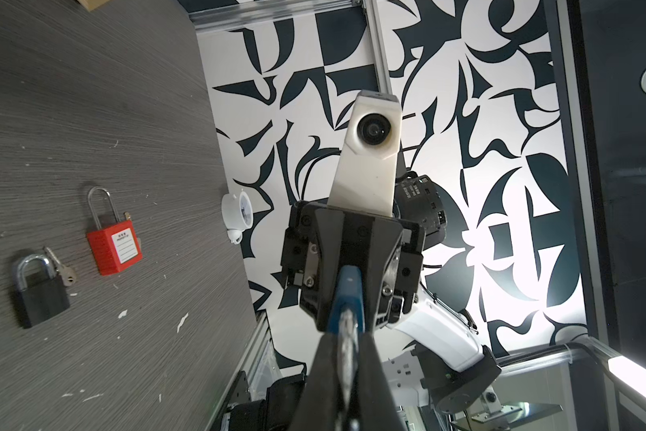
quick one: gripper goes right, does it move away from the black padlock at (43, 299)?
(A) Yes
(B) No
(A)

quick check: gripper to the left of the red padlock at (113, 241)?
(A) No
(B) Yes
(A)

